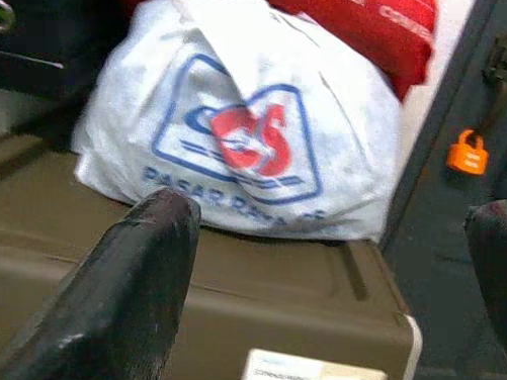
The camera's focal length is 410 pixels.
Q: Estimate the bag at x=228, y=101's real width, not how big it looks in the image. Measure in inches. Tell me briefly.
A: The width across the bag at x=228, y=101 works out to 11.4in.
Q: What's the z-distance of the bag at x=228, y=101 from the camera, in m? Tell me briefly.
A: The bag at x=228, y=101 is at a depth of 0.348m.
